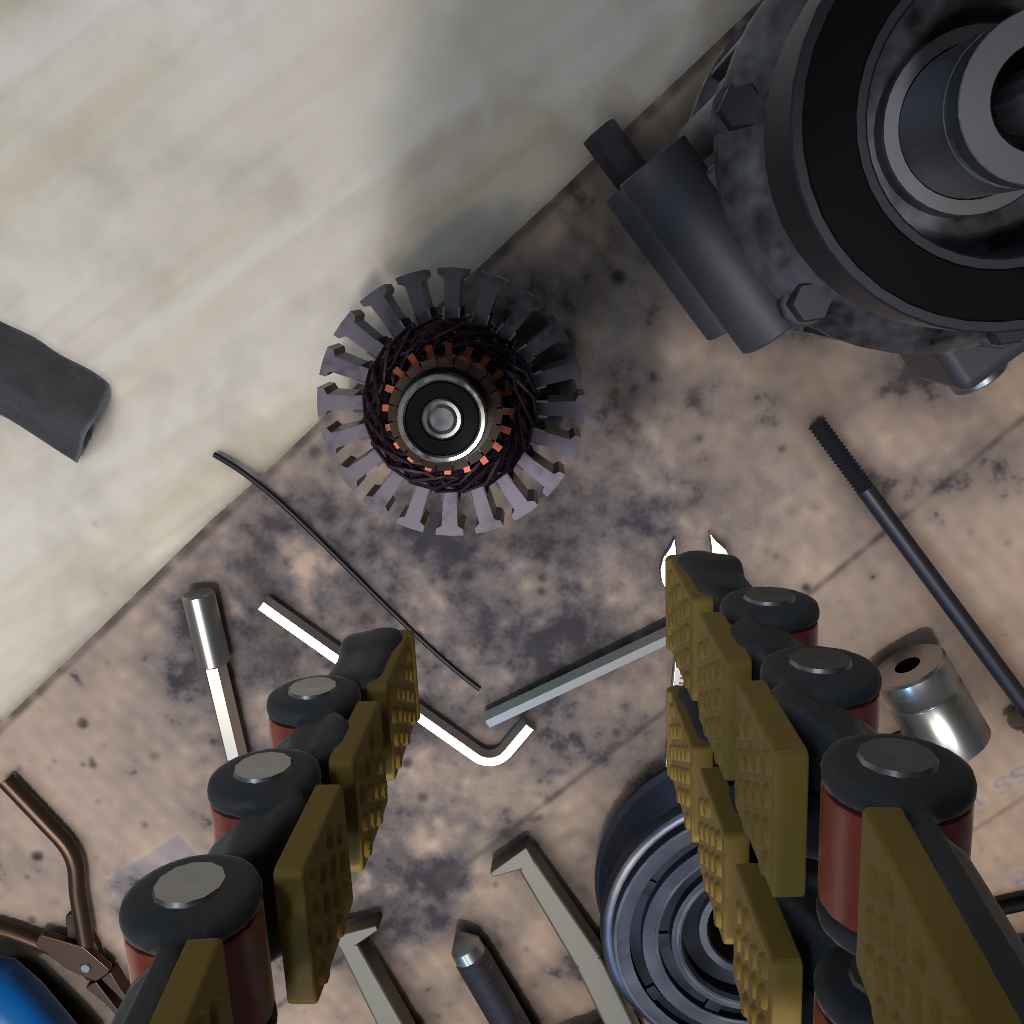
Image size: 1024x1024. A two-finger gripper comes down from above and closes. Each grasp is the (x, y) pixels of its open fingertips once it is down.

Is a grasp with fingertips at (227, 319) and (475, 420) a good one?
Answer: No

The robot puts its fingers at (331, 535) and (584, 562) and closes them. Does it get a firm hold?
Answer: No

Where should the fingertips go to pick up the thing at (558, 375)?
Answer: [[371, 268], [406, 530]]

